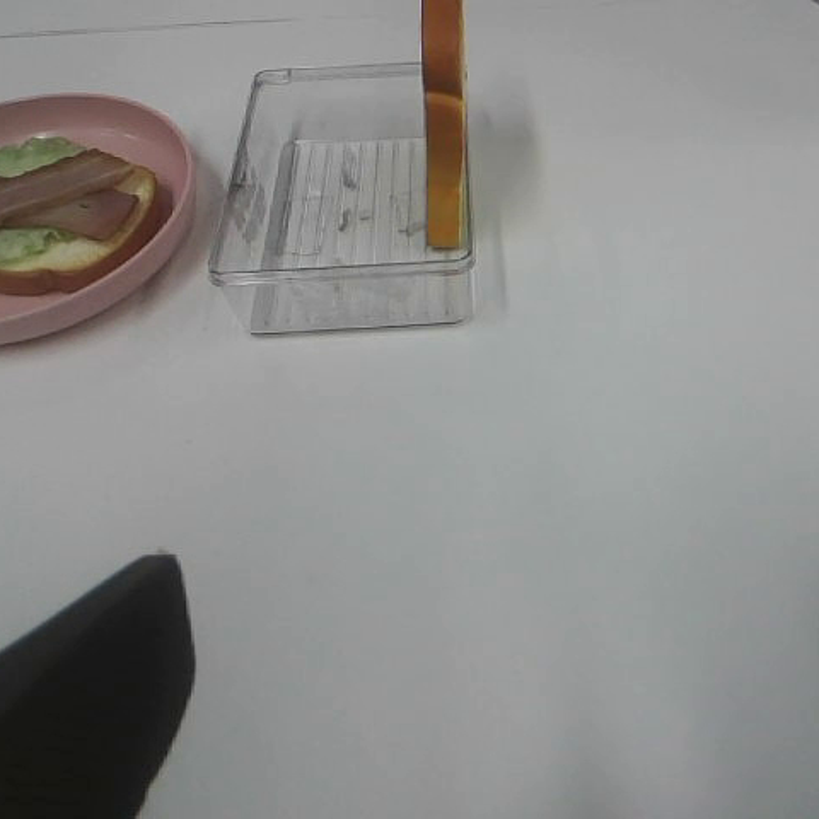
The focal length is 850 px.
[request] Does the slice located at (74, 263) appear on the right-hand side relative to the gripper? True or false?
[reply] false
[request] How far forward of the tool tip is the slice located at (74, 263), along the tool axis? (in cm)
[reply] approx. 35.8 centimetres
